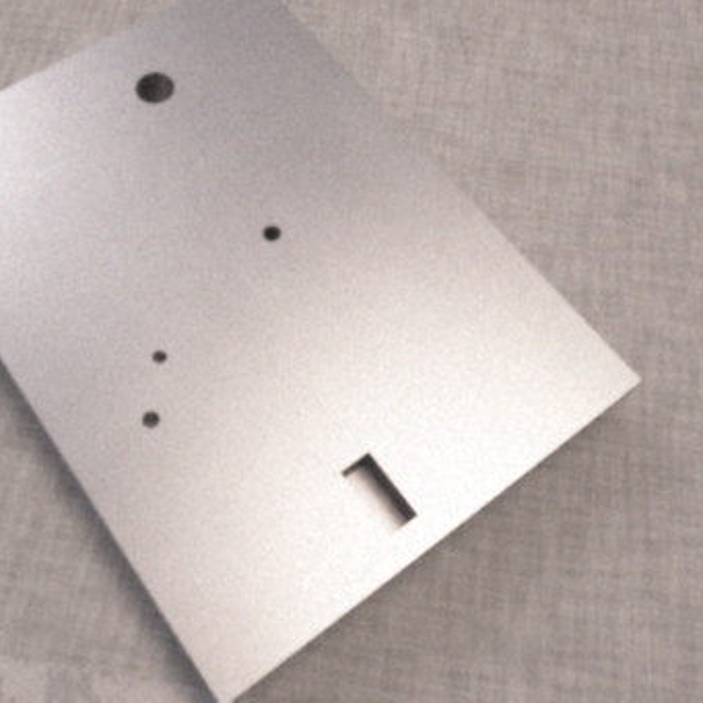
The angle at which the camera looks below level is 67 degrees.
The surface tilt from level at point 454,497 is 0 degrees.
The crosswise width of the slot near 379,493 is 1 cm.
